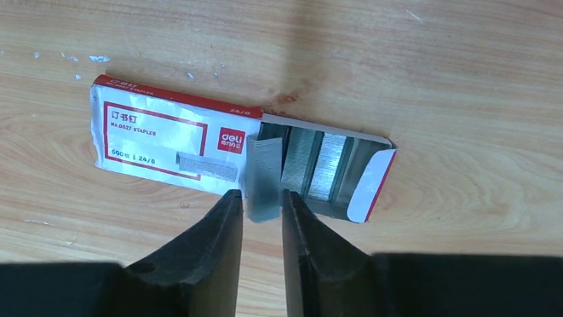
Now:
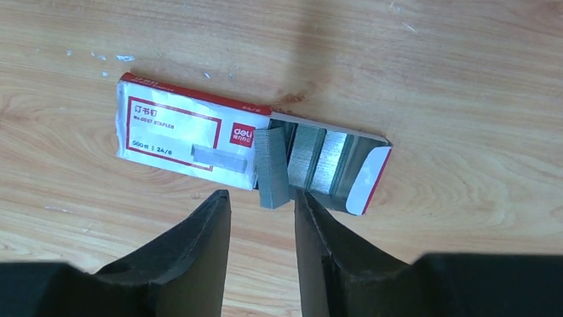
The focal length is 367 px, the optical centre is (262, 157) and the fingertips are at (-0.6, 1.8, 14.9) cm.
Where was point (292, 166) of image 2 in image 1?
[287, 171]
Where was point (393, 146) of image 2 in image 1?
[398, 148]
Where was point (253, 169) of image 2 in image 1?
[245, 176]
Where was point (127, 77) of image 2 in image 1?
[101, 80]
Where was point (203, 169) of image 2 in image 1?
[191, 178]
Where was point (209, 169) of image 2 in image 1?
[196, 178]
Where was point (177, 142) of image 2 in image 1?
[160, 150]
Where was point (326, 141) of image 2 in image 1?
[324, 144]
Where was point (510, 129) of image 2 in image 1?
[527, 125]
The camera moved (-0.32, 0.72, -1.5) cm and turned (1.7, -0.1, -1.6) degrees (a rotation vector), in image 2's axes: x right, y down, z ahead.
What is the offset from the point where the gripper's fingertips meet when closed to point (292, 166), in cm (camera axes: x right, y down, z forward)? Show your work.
In image 1: (287, 171)
Lens distortion: small
Without the rotation = (287, 171) rotated by (-1.7, 0.1, 1.6) degrees = (287, 183)
Parallax in y = 183 − 166 = 17 px
Pixels from centre = 183 − 157 = 26 px
Depth = (focal length × move down − pixels from centre × move ahead) ÷ parallax = (367 × 0.72 − 26 × (-1.5)) ÷ 17 = (264.24 − (-39)) ÷ 17 = 303.24 ÷ 17 = 17.8 cm
Right of the camera = (x − centre x) × depth ÷ focal length = (292 − 262) × 17.8 ÷ 367 = 1.5 cm
Down from the camera = (y − centre y) × depth ÷ focal length = (166 − 157) × 17.8 ÷ 367 = 0.4 cm
From the fingertips = (right, down, depth) − fingertips = (1.5, 0.4, 17.8) − (-0.6, 1.8, 14.9) = (2.1, -1.4, 2.9) cm
Between the fingers? no
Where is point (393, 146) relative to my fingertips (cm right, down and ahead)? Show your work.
In image 1: (398, 148)
Lens distortion: small
Without the rotation = (398, 148) rotated by (-1.7, 0.1, 1.6) degrees = (399, 163)
Parallax in y = 163 − 146 = 17 px
Pixels from centre = 163 − 157 = 6 px
Depth = (focal length × move down − pixels from centre × move ahead) ÷ parallax = (367 × 0.72 − 6 × (-1.5)) ÷ 17 = (264.24 − (-9)) ÷ 17 = 273.24 ÷ 17 = 16.1 cm
Right of the camera = (x − centre x) × depth ÷ focal length = (393 − 262) × 16.1 ÷ 367 = 5.7 cm
Down from the camera = (y − centre y) × depth ÷ focal length = (146 − 157) × 16.1 ÷ 367 = -0.5 cm
From the fingertips = (right, down, depth) − fingertips = (5.7, -0.5, 16.1) − (-0.6, 1.8, 14.9) = (6.3, -2.3, 1.2) cm
Between the fingers? no
